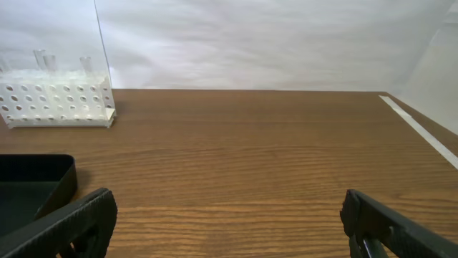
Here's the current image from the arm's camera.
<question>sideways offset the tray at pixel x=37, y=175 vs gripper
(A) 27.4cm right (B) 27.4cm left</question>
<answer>(B) 27.4cm left</answer>
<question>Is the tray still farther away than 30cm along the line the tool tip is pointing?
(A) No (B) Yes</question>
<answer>(A) No</answer>
